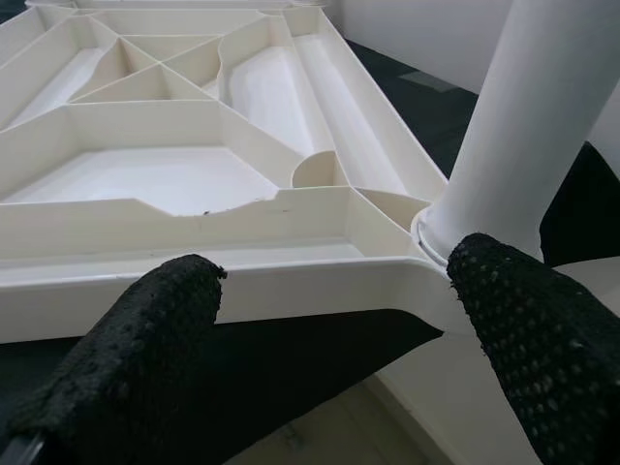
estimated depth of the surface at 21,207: 17.4 cm
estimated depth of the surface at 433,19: 40.3 cm
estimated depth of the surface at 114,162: 26.4 cm
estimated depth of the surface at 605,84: 10.8 cm
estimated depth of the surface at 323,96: 35.2 cm
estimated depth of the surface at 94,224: 18.2 cm
